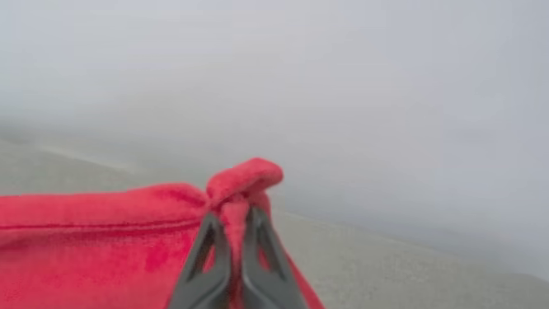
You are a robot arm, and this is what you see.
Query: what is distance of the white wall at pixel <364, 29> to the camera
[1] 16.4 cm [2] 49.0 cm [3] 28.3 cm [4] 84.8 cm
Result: 2
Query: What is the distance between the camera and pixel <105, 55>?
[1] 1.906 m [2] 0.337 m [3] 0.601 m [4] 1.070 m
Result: 3
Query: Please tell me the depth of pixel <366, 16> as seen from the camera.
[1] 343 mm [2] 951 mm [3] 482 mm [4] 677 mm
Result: 3
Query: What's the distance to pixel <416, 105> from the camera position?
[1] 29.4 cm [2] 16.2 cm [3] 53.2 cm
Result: 3
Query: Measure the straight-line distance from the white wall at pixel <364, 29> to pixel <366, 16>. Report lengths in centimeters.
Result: 1.4 cm.
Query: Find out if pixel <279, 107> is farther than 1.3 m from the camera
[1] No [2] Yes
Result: 1
